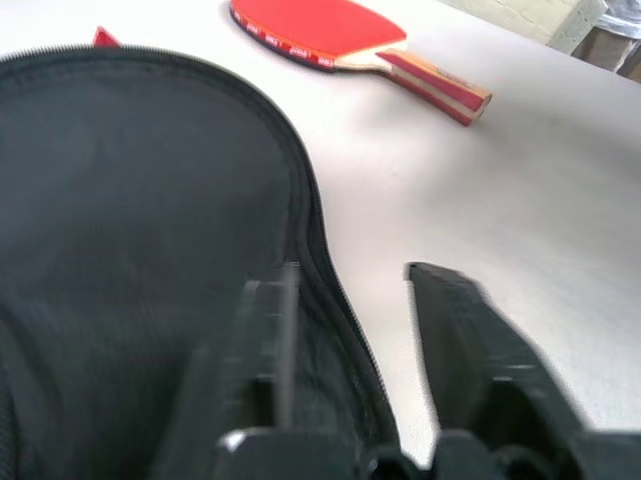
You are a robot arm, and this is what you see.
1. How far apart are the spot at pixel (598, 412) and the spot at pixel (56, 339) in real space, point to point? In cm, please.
Around 20.7cm, point to point.
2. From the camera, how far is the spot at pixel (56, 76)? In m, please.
The spot at pixel (56, 76) sits about 0.164m away.
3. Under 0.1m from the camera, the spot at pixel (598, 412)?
No
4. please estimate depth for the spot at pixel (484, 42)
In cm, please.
That's 45.8cm.
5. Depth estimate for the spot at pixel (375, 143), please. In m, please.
It's about 0.264m away.
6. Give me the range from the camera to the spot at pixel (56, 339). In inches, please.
About 3.9in.
